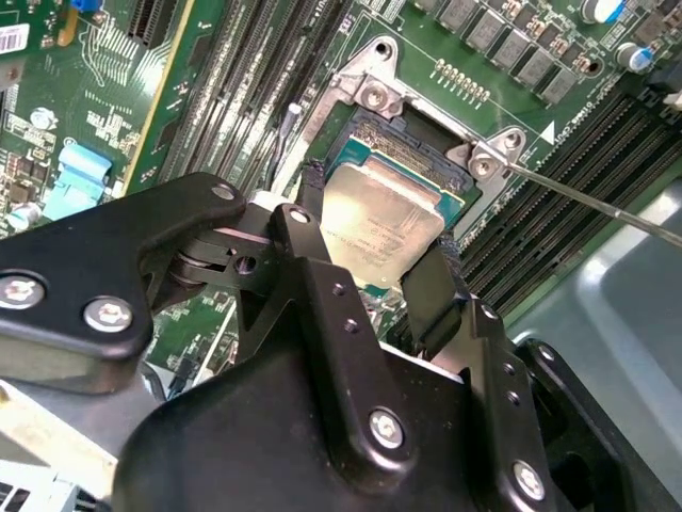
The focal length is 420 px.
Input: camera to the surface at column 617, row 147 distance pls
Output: It's about 14.8 cm away.
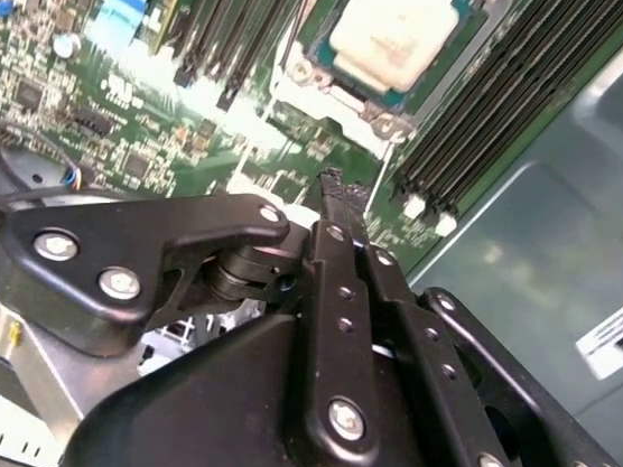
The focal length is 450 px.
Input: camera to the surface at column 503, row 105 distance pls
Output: It's about 20.9 cm away.
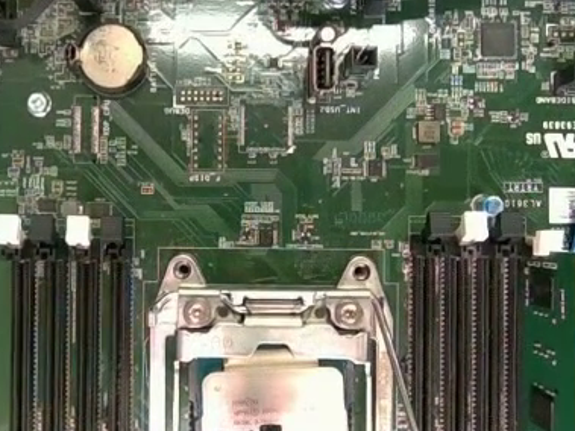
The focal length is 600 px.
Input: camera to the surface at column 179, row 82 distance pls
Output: It's about 18.8 cm away.
